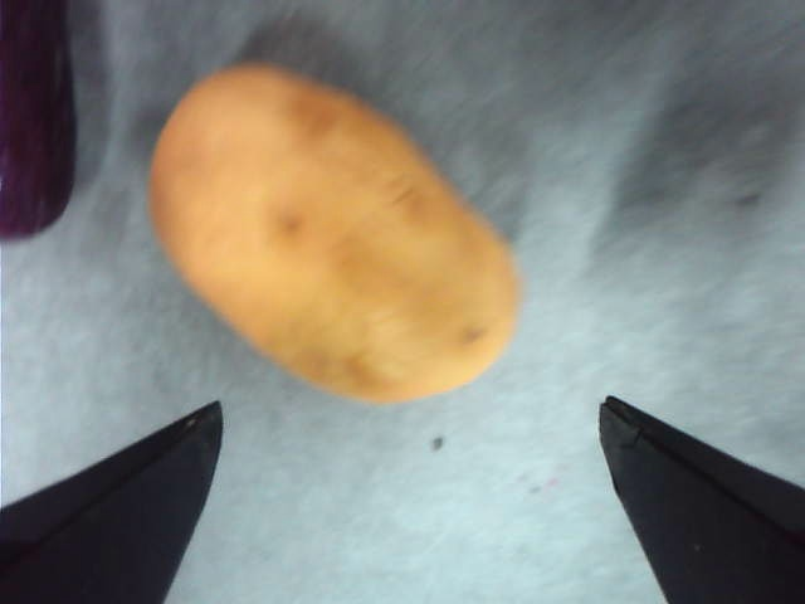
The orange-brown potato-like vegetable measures 2.4 in across.
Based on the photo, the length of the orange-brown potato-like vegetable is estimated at 3.7 in.
